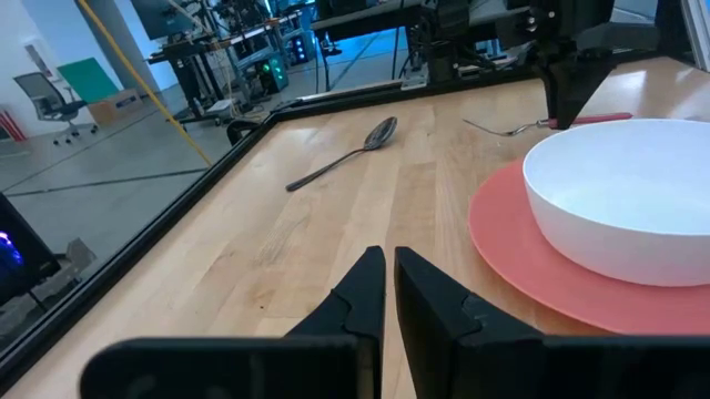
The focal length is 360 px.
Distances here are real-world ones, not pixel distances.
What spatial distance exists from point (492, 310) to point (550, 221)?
0.728ft

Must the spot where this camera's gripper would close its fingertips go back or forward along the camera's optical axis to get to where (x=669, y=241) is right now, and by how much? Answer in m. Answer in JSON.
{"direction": "forward", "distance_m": 0.087}

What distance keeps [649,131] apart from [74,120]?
670.7 centimetres

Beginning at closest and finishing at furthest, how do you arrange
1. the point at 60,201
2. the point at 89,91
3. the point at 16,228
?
the point at 16,228 → the point at 60,201 → the point at 89,91

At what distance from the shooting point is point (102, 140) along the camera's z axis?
15.818ft

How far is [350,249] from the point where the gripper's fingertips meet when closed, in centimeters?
25.0

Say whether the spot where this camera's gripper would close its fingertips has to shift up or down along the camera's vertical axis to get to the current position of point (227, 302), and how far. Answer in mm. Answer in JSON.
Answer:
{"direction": "down", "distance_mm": 73}

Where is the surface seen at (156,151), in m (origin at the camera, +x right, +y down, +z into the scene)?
(-2.214, -0.571, 3.929)

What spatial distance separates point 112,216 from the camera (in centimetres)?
270.8

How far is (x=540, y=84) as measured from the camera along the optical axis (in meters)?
0.621

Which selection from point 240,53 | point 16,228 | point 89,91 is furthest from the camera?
point 89,91

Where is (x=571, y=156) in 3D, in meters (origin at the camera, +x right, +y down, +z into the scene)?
(0.191, -0.041, 0.318)

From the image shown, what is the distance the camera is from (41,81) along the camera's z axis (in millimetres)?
4883

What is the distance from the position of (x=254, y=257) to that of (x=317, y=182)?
15.8 cm

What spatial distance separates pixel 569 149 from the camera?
31.6cm

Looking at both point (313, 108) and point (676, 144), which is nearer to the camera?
point (676, 144)

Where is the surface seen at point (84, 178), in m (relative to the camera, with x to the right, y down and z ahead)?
(-2.811, -0.248, 3.656)

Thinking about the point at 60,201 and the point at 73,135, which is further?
the point at 73,135

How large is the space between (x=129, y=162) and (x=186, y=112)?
111.5cm

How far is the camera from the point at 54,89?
196.44 inches

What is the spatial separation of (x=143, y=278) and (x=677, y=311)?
1.545 ft

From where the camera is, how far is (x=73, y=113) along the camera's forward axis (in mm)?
5084

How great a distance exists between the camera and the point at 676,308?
0.216m

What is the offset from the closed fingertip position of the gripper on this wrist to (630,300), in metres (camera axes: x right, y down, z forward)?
(0.164, 0.043, 0.117)

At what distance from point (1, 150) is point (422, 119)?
655.8 centimetres

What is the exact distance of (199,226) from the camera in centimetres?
47.4

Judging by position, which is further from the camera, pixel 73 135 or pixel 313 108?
pixel 73 135
